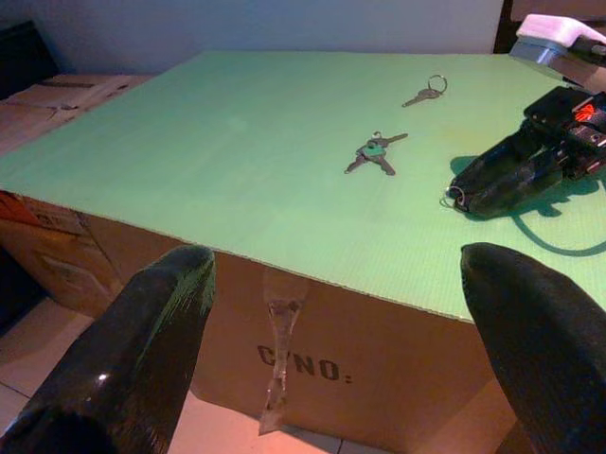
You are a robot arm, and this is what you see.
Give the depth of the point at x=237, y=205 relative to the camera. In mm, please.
325 millimeters
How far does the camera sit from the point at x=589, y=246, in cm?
25.1 centimeters
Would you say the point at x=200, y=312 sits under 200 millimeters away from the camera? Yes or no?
yes
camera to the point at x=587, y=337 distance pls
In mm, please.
60 millimeters
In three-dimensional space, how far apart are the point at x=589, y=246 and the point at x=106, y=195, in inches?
15.4 inches
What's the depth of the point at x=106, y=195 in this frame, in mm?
357 millimeters
